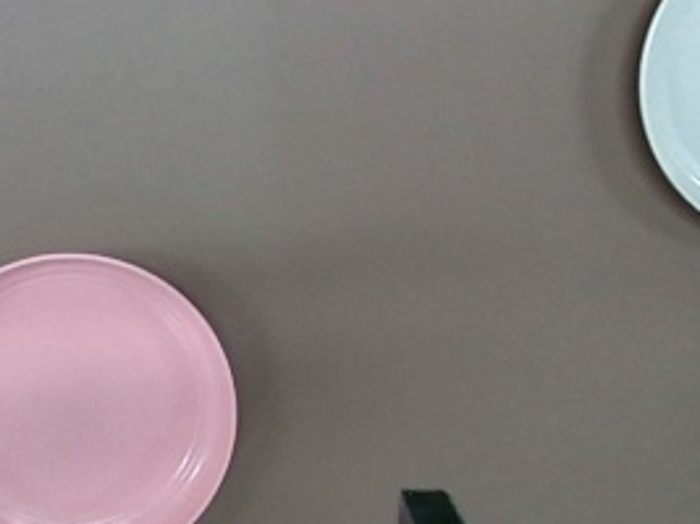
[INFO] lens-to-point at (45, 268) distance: 0.594 meters
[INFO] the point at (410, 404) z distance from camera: 0.666 meters
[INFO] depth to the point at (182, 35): 0.592 meters
